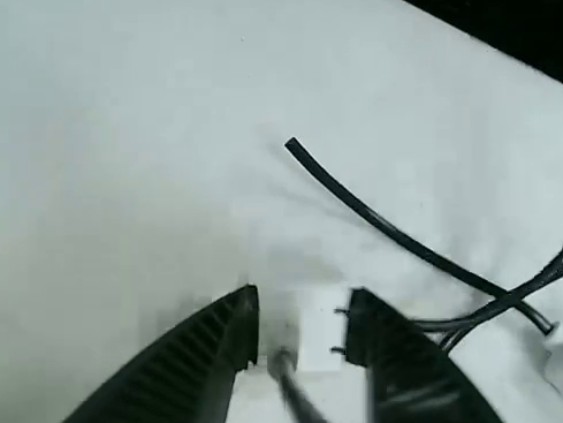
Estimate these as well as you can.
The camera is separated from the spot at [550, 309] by 21.8 cm.
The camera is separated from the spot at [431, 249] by 21.6 cm.
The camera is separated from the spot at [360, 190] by 23.2 cm.
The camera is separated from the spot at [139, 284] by 19.9 cm.
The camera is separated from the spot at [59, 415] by 17.4 cm.
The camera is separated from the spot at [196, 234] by 21.2 cm.
